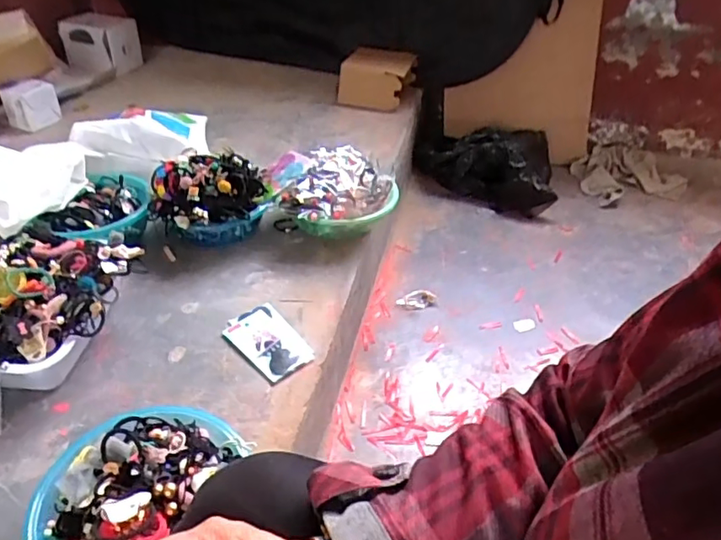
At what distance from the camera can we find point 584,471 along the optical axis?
25.8cm

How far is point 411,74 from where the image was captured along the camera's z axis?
1.644 m

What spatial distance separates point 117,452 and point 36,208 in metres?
0.608

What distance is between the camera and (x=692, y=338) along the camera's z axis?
22.1cm

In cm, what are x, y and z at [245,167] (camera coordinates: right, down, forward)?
(-21.4, -19.0, 103.7)

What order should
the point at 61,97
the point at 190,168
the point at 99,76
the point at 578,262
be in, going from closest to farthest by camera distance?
the point at 190,168 → the point at 578,262 → the point at 61,97 → the point at 99,76

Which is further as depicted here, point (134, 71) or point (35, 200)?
point (134, 71)

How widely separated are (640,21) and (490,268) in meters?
0.911

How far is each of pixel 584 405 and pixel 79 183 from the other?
39.42 inches

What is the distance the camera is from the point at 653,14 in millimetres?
1640

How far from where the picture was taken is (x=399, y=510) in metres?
0.329

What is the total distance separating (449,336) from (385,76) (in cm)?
80.8

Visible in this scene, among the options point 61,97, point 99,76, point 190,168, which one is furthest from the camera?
point 99,76

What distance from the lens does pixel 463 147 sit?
1591 mm

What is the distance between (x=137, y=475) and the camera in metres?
0.581

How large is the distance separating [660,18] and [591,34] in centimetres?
19.2

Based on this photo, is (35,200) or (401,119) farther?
(401,119)

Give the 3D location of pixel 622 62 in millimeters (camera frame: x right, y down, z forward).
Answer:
(800, -634, 1752)

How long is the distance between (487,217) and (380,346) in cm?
57.0

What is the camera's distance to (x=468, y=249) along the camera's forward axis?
1427 millimetres

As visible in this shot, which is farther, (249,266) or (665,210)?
(665,210)

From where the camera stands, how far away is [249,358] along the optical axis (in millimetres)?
833

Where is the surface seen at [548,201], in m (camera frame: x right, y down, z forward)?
(0.498, -0.182, 1.515)
